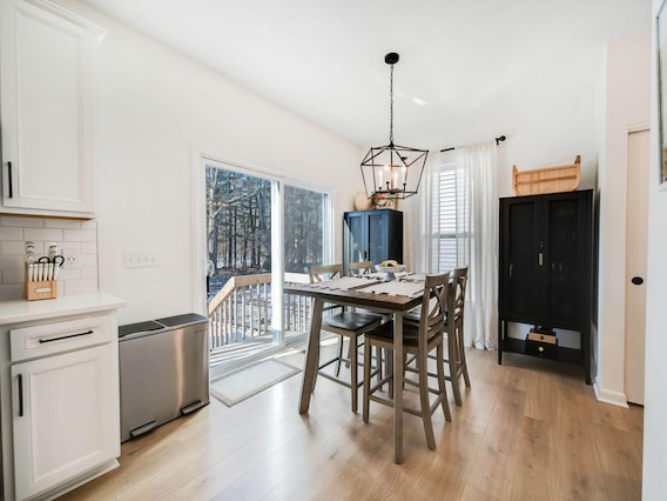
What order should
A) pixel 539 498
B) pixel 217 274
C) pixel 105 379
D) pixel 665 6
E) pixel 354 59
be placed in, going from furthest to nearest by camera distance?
pixel 217 274
pixel 354 59
pixel 105 379
pixel 539 498
pixel 665 6

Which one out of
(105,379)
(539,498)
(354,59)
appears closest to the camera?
(539,498)

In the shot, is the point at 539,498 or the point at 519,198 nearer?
the point at 539,498

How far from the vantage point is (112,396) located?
1.67 meters

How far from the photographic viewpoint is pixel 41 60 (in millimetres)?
1697

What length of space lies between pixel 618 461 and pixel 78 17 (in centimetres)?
411

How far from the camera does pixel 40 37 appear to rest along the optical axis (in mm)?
1690

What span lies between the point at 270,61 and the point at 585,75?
2903 mm

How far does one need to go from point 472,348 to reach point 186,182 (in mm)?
3609

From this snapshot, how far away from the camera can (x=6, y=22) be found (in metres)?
1.60

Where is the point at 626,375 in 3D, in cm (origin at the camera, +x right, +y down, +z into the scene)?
(238, 101, 216)

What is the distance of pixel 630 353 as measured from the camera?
7.03 feet

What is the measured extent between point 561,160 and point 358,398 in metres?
3.27

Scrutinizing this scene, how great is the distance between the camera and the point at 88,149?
186 cm

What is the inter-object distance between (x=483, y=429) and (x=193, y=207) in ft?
9.37

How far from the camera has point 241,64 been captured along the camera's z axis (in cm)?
259

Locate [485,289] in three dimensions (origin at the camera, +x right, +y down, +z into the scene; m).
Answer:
(1.89, 0.49, 3.41)

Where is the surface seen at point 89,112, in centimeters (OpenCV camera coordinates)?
(-149, -85, 185)

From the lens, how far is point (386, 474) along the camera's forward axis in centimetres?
158

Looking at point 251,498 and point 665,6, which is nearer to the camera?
point 665,6

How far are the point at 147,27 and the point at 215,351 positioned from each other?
2.94 meters

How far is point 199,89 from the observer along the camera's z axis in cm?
260

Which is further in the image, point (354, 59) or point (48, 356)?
point (354, 59)
